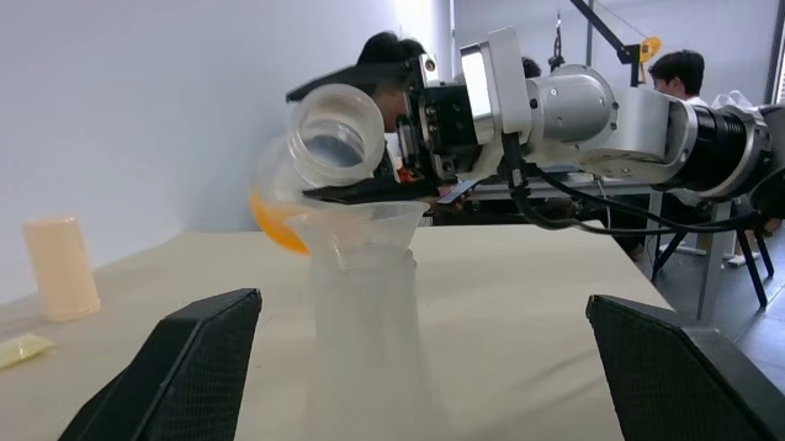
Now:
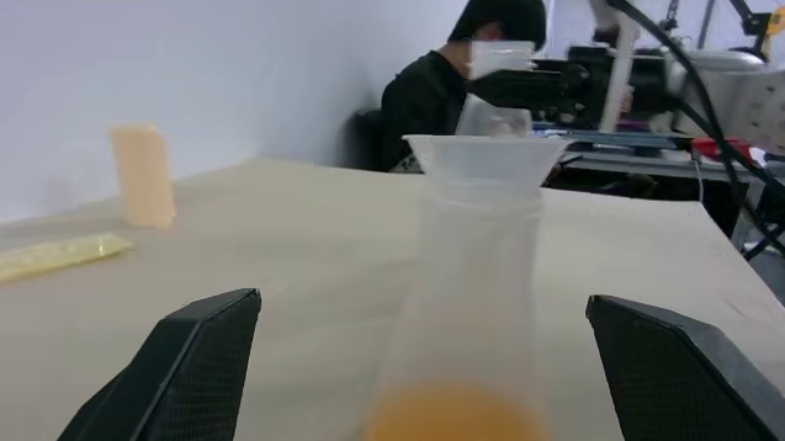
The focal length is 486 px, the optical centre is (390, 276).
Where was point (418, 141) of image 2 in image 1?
[295, 222]
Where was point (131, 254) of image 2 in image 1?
[53, 351]
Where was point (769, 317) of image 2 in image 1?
hidden
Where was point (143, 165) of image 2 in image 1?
[59, 260]
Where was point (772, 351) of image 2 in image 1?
hidden
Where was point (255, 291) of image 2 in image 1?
on the gripper
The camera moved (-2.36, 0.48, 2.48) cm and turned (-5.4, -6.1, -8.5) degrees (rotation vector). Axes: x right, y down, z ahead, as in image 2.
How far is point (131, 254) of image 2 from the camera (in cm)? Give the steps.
In image 1: (53, 351)
Lens distortion: small
Corrected for the turn = (53, 351) rotated by (5.4, 6.1, 8.5) degrees = (123, 258)
Disparity in x = 123 - 131 = -8 px, too small to triangulate
Estimated depth: about 45.2 cm
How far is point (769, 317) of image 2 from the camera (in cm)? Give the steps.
In image 1: hidden, so can't triangulate
Estimated depth: about 37.3 cm
